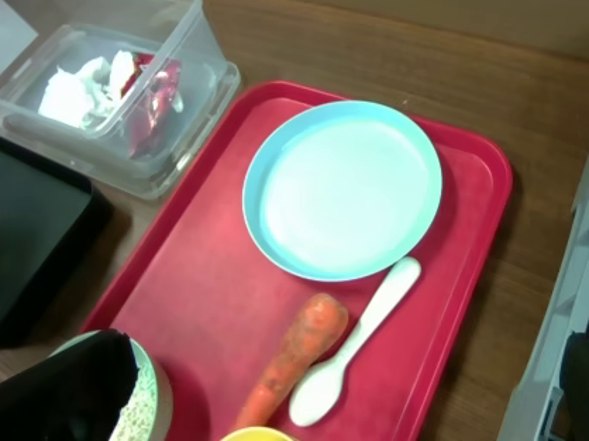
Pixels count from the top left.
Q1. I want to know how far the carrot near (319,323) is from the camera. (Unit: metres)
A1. It's roughly 0.343 m from the lens.

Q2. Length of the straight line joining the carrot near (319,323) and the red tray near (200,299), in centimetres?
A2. Straight line: 13.0 cm.

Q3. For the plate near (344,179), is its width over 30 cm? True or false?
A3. false

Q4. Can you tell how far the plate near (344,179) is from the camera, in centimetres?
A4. The camera is 43.7 cm from the plate near (344,179).

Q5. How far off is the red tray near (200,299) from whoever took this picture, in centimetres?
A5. Approximately 41.2 cm.

